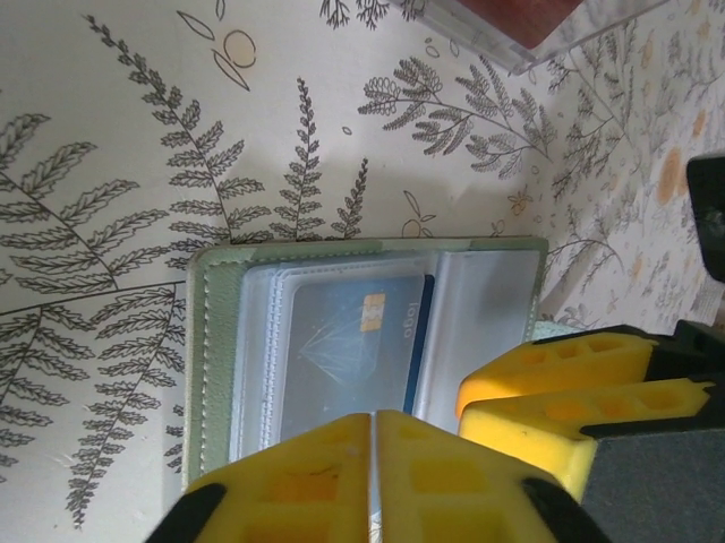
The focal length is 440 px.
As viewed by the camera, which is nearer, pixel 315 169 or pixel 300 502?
pixel 300 502

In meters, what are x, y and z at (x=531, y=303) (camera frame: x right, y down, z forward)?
(0.075, 0.014, 0.200)

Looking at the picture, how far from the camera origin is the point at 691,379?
11.7cm

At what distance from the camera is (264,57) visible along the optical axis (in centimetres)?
9.8

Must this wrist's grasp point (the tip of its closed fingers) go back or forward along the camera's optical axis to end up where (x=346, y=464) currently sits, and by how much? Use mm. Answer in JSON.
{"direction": "back", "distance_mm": 24}

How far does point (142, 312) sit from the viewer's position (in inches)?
3.71

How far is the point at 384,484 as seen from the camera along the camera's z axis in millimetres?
63

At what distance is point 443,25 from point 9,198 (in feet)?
0.385

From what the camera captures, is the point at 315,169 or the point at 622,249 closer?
the point at 315,169

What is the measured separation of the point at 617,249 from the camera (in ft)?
0.890

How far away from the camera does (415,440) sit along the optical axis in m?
0.077

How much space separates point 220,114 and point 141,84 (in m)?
0.016

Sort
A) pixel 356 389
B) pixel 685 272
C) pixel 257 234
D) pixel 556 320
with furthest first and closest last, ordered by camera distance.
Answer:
1. pixel 685 272
2. pixel 556 320
3. pixel 356 389
4. pixel 257 234

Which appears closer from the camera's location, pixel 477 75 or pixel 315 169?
pixel 315 169

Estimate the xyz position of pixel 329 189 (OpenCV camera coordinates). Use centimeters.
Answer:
(-1.0, -2.2, 11.8)

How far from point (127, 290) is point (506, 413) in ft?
0.327

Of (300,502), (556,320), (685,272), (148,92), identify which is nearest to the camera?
(300,502)

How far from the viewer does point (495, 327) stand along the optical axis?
0.183m

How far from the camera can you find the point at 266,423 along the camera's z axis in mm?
118

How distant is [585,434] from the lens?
104 millimetres

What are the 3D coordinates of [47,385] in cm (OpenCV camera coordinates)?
(-6.3, 2.2, 8.6)

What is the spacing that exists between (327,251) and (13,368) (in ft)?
0.234

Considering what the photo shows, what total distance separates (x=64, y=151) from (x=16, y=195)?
0.036 ft

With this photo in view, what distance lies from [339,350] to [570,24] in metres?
0.127

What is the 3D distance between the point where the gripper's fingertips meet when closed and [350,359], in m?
0.039

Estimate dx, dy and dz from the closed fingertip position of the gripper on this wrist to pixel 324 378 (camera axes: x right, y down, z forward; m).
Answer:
(-0.014, -0.004, 0.032)

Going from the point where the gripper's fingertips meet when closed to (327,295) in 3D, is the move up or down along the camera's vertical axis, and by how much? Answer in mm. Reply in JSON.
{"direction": "up", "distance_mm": 28}
